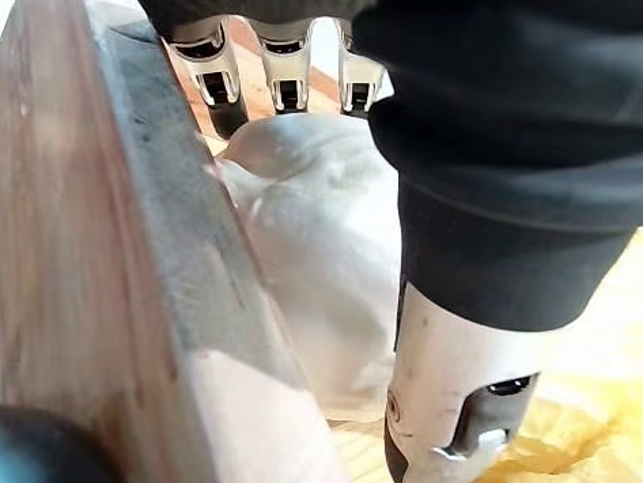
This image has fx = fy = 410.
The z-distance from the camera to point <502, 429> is 7 cm.
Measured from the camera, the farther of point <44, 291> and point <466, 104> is point <44, 291>.
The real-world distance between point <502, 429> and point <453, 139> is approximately 5 cm.
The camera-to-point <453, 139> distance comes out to 5 cm.
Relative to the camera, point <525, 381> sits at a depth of 7 cm.
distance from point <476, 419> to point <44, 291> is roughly 8 cm
